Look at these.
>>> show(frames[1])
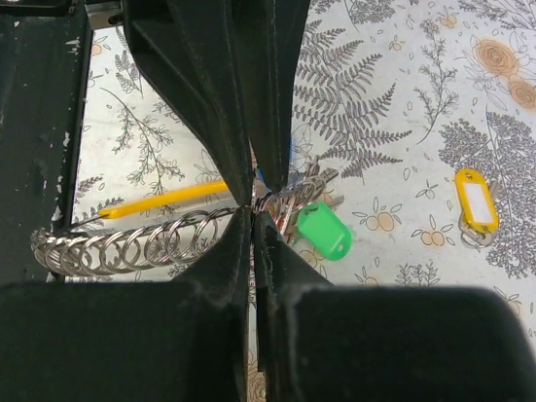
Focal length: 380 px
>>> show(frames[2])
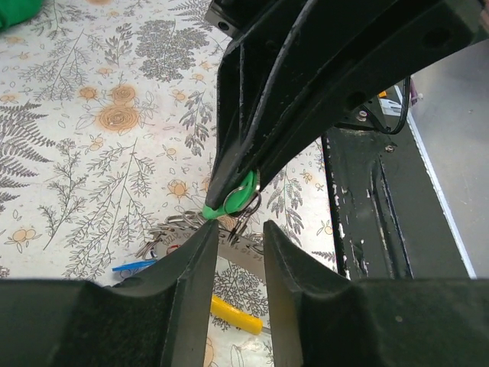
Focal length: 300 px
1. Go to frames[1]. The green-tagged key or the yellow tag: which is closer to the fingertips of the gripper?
the green-tagged key
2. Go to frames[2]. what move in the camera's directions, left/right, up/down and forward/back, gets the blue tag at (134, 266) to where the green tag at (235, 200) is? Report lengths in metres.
0.084 m to the right / 0.057 m up / 0.098 m back
